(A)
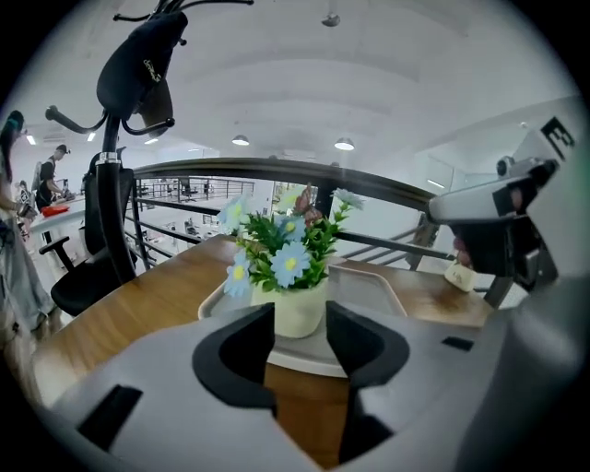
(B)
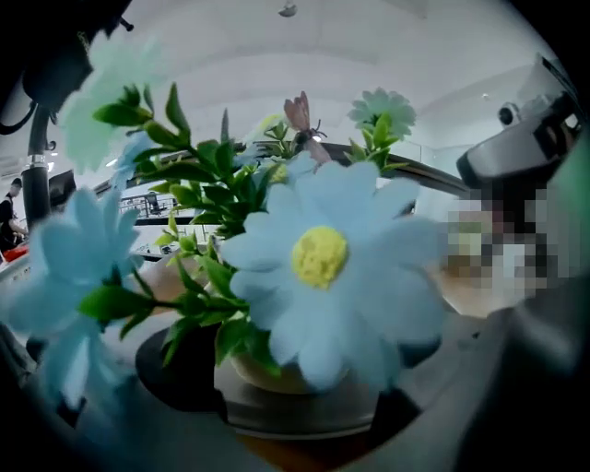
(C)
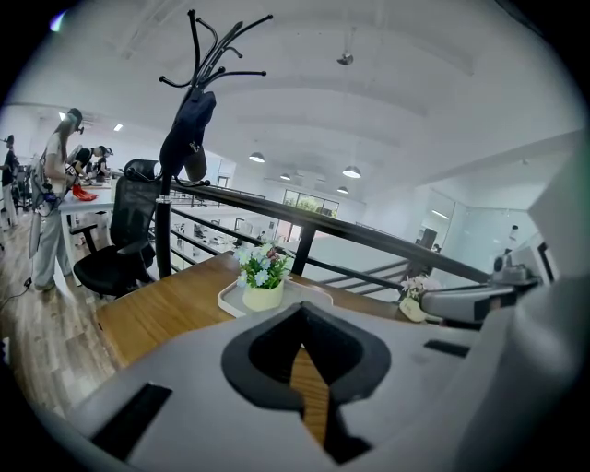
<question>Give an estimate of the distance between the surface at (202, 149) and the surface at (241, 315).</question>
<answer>52.4 centimetres</answer>
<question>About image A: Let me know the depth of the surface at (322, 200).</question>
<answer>47.9 centimetres</answer>
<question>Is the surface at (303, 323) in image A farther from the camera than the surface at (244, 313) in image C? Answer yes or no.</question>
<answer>no</answer>
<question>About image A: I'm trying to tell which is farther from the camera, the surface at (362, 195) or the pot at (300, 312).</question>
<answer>the surface at (362, 195)</answer>
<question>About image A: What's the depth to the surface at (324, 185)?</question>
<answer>45.6 centimetres</answer>
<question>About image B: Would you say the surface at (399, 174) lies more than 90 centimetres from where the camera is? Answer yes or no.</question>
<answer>no</answer>
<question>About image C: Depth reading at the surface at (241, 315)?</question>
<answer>30.5 centimetres</answer>
